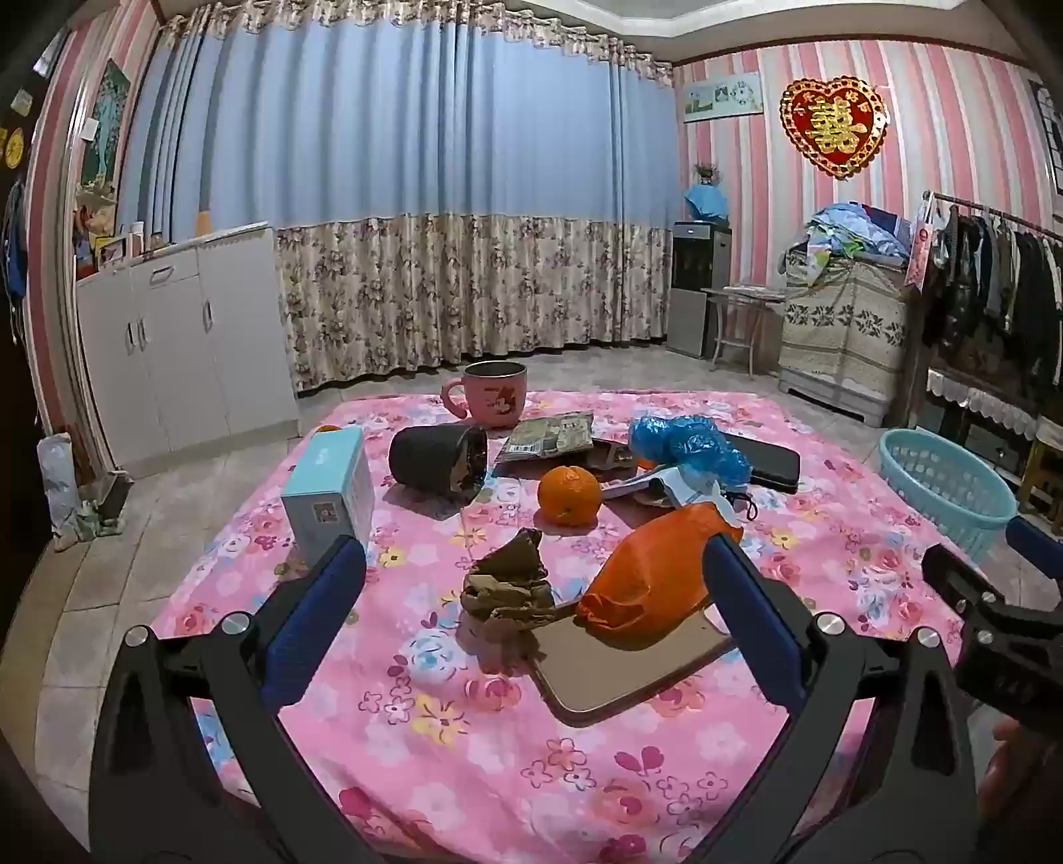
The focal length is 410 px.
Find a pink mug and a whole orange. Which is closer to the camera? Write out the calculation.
Pink mug: pixel (496, 385), depth ≈ 47.8 cm
Whole orange: pixel (570, 493), depth ≈ 31.9 cm
Comparison: 31.9 < 47.8
Closer: whole orange
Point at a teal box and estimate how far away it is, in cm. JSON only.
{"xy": [326, 496], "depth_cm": 24.4}
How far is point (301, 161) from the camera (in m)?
1.612
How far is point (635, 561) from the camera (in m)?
0.234
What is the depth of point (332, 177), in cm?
174.8
